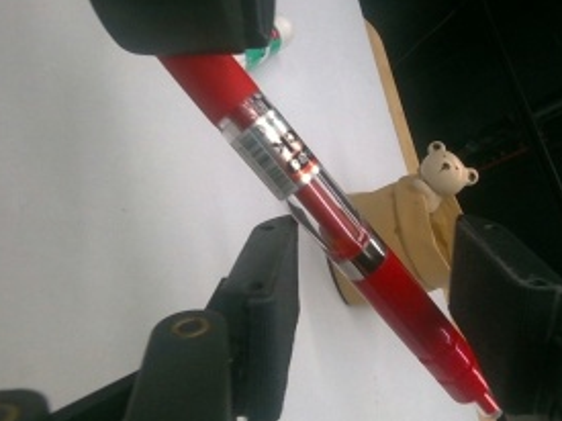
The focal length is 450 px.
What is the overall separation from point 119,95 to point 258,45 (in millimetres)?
151

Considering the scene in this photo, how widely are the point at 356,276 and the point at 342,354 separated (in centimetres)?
18.6

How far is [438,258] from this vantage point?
244mm

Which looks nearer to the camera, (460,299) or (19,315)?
(460,299)

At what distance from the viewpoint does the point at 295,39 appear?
0.384 meters

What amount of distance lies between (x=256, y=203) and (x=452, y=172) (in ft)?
0.374

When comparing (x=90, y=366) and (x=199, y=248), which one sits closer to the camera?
(x=90, y=366)

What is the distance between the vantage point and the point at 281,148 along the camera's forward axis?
0.088 metres

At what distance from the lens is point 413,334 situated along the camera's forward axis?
0.089 metres

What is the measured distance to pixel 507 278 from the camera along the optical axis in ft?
0.221

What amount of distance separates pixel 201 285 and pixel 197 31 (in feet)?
0.495

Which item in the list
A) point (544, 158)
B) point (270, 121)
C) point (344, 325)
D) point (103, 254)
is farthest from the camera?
point (544, 158)

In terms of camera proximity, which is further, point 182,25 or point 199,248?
point 199,248

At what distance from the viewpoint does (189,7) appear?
7.2 cm

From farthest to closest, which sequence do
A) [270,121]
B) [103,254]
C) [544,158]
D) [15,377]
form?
[544,158] > [103,254] > [15,377] > [270,121]

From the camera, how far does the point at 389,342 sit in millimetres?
315

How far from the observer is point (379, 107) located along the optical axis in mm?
482

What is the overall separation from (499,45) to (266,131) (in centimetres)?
133.2

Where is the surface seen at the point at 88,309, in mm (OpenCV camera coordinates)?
(-68, 36, 167)

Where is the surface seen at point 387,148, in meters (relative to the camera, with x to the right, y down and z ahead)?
(0.111, -0.064, 0.453)

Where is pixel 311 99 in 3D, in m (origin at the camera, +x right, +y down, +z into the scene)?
(0.026, -0.091, 0.367)

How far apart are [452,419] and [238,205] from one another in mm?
255

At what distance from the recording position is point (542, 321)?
0.064 meters
